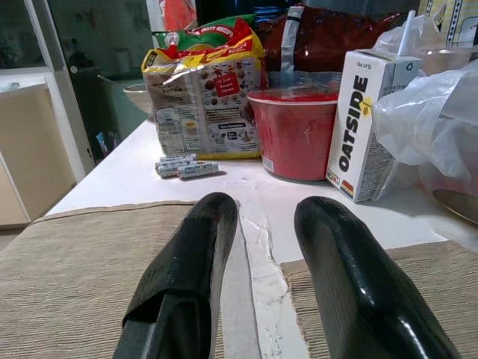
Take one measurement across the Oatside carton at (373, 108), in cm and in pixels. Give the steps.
Physical span ≈ 12.5 cm
Opposite edges: (356, 201), (384, 53)
Span in pixels = √((384 - 356)² + (201 - 53)²) = 151 px
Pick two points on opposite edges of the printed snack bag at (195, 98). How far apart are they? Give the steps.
Physical span ≈ 14.8 cm
Opposite edges: (153, 109), (264, 83)
Span in pixels = √((264 - 153)² + (109 - 83)²) = 114 px
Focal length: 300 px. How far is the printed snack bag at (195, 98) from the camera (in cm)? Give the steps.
Distance = focal length × physical span / span in pixels = 300 × 14.8 / 114 = 38.9 cm
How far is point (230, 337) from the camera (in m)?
0.155
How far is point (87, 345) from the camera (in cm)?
15.5
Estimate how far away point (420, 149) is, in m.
0.192
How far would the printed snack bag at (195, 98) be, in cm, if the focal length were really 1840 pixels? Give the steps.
Distance = focal length × physical span / span in pixels = 1840 × 14.8 / 114 = 238.9 cm
